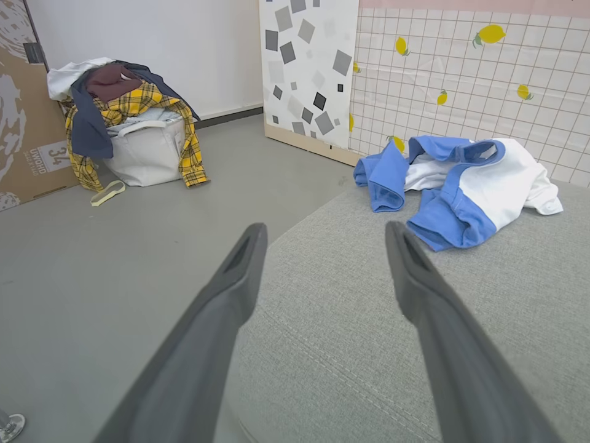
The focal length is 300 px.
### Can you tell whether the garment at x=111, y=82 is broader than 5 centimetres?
Yep.

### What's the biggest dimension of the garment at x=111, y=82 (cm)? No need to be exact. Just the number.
15

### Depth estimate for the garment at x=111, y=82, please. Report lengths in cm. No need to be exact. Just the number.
97

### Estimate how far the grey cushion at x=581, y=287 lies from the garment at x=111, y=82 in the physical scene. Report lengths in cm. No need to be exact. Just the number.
126

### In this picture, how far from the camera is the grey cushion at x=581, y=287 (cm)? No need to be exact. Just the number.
28

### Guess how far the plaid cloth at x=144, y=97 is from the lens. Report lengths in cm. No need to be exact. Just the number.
102

